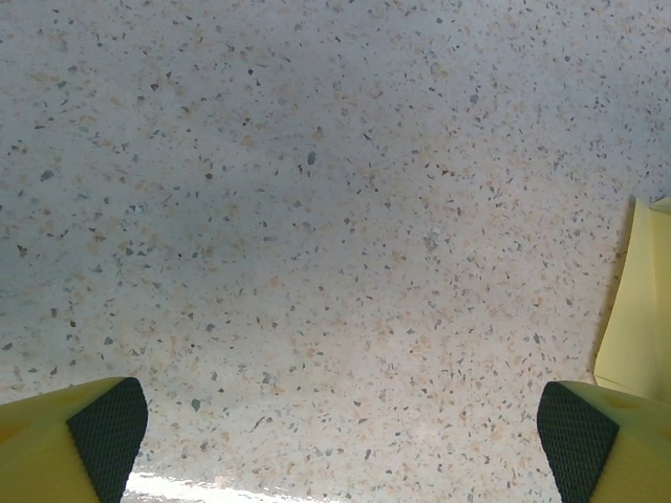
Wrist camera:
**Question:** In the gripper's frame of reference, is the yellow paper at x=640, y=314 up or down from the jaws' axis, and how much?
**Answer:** It's 2.2 inches down.

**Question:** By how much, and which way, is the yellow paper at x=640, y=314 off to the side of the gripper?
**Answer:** Approximately 6.2 inches to the right.

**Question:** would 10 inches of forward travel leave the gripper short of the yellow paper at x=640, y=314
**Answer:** no

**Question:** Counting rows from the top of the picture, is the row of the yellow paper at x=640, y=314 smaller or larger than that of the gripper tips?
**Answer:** The row number is smaller for the yellow paper at x=640, y=314.

